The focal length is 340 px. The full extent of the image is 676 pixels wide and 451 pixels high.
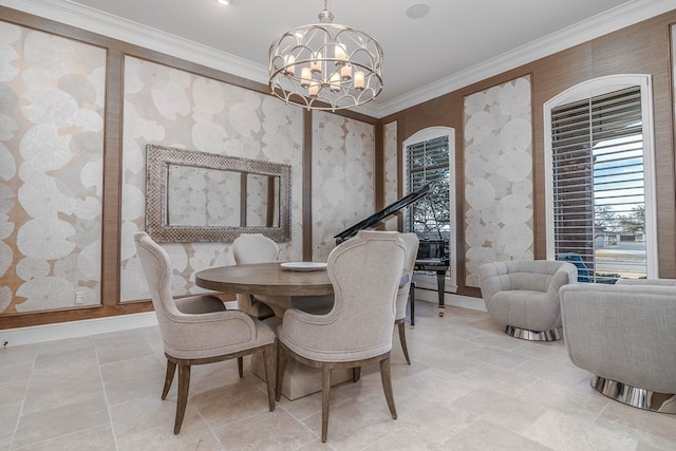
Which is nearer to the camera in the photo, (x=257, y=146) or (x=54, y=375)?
(x=54, y=375)

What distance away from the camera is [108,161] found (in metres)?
3.62

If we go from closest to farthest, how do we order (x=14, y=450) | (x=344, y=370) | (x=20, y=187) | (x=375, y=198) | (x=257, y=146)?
(x=14, y=450), (x=344, y=370), (x=20, y=187), (x=257, y=146), (x=375, y=198)

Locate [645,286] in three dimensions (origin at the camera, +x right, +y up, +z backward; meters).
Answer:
(1.75, -0.35, -1.95)

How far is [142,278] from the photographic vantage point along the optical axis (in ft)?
12.4

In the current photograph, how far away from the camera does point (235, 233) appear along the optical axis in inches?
175

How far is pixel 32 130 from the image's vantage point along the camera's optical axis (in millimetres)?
3260

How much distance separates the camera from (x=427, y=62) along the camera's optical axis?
458cm

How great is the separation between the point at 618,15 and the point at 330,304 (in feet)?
13.5

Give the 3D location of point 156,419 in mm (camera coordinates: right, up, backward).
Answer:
(-993, -1065, -1877)

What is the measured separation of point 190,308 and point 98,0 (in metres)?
3.27

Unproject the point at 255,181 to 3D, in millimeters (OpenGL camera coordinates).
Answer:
(-1122, 600, -4633)

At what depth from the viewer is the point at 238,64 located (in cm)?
451

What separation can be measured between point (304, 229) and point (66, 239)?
2809 mm

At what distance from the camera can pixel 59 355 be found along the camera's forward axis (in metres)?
2.89

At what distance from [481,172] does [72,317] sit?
16.6 ft

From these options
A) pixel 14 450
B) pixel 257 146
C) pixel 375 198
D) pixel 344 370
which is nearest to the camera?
pixel 14 450

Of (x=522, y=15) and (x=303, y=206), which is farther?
(x=303, y=206)

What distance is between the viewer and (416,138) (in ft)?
18.2

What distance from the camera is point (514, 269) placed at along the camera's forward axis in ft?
12.9

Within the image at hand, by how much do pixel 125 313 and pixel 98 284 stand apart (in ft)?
1.33

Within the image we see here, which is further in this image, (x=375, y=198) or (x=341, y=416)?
(x=375, y=198)

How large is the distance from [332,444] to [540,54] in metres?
4.69
